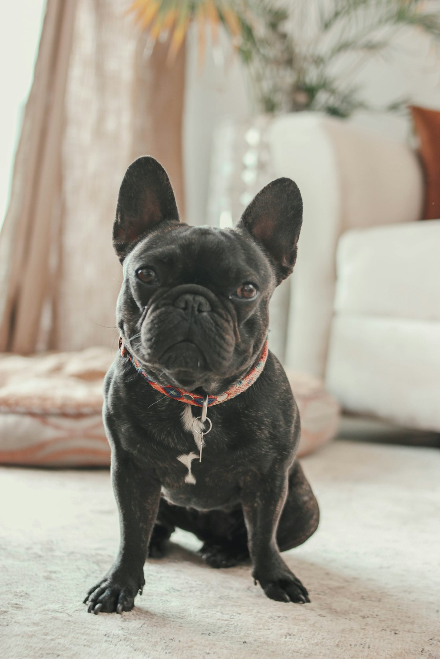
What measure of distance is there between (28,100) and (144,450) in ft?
7.82

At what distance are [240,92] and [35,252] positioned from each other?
5.81 feet

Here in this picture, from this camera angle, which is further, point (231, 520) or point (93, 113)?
point (93, 113)

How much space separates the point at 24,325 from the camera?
9.73ft

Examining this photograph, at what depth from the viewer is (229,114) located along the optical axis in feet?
12.7

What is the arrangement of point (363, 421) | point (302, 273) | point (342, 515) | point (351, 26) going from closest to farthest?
1. point (342, 515)
2. point (302, 273)
3. point (363, 421)
4. point (351, 26)

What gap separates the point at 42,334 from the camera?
3170 millimetres

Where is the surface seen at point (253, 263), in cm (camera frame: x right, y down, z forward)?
(5, -10, 94)

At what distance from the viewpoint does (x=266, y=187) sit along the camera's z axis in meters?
1.02

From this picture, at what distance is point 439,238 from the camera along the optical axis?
2.04m

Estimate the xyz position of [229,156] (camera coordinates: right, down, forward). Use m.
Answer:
(0.05, -0.92, 3.24)

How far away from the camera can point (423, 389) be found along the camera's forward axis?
2.08 m

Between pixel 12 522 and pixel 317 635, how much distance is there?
0.73m

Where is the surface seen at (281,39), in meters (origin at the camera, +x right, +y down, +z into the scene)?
(0.32, -1.53, 3.24)

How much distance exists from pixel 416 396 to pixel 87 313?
1723mm

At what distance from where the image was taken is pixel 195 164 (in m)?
3.80

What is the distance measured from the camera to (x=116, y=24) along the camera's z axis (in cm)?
310

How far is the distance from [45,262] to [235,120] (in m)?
1.25

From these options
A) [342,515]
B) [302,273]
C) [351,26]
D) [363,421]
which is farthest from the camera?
[351,26]

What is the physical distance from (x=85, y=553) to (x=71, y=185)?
231 centimetres

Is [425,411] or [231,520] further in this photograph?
[425,411]

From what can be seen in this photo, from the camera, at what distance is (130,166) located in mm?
988
